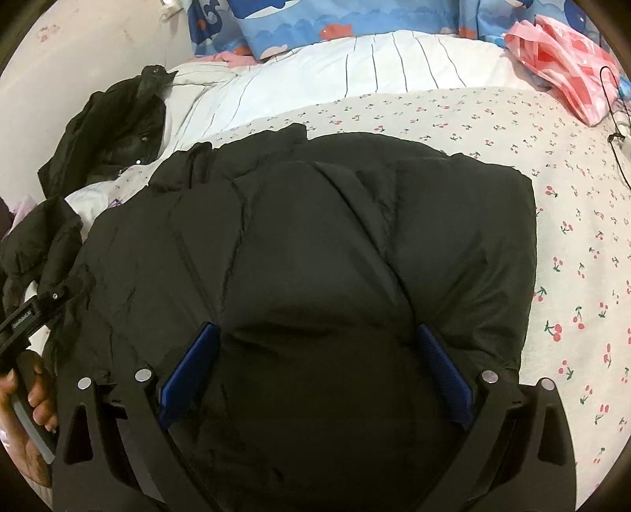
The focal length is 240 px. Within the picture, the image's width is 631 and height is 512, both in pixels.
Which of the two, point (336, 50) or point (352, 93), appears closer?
point (352, 93)

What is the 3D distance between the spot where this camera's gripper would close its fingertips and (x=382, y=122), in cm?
26.5

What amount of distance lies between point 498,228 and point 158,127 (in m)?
0.710

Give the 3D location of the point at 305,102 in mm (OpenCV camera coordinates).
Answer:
(-14, -261, 353)

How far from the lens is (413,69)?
304mm

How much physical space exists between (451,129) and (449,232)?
18.2 centimetres

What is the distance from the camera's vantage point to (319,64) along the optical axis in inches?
15.14

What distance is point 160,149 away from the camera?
0.484 metres

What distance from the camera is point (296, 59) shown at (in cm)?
44.5

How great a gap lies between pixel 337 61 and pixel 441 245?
454mm

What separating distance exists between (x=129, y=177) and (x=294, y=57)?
0.509m

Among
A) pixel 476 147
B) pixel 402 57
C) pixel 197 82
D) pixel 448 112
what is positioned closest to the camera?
pixel 476 147

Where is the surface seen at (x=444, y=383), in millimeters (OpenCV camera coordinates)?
(49, 47, 72)

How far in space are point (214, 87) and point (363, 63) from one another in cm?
41.8

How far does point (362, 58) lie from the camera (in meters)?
0.344

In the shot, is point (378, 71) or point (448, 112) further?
point (378, 71)

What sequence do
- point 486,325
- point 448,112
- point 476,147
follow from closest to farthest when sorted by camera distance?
point 486,325, point 476,147, point 448,112

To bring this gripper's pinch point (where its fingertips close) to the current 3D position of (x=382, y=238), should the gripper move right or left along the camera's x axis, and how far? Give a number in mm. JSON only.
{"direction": "right", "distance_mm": 36}

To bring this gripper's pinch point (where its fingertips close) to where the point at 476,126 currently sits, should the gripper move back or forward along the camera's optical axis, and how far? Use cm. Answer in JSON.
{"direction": "forward", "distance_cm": 7.4}

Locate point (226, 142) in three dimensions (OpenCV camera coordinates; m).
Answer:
(-0.151, -0.196, 0.368)

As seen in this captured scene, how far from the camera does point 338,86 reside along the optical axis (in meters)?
0.342

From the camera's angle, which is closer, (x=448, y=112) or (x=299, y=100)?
(x=448, y=112)

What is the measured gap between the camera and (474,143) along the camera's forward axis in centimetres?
19.1

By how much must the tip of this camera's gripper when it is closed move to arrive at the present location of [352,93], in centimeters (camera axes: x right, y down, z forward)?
(6.2, -30.4, 20.1)

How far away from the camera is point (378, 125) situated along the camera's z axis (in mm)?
268

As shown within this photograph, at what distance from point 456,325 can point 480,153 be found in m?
0.189

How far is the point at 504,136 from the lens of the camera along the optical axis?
184mm
